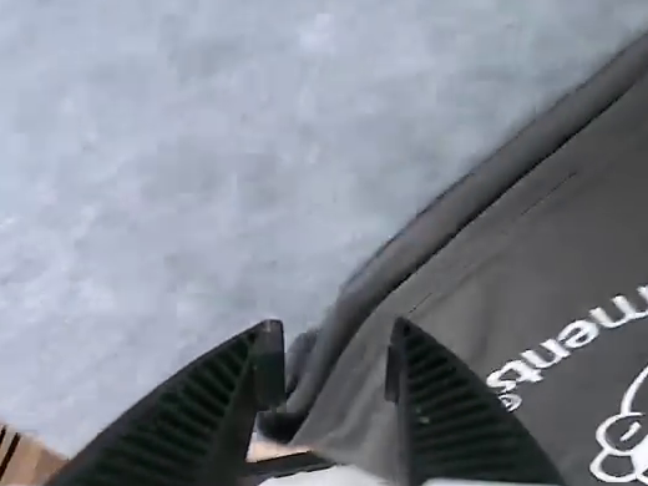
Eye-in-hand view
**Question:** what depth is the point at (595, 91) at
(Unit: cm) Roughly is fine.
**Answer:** 15

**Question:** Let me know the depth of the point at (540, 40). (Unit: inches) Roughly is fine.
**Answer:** 5

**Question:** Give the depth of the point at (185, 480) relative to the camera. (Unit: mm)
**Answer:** 83

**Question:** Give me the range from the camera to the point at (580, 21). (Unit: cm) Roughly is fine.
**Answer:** 14

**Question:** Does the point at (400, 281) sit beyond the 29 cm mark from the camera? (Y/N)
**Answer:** N

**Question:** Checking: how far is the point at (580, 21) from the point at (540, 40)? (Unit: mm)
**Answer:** 10

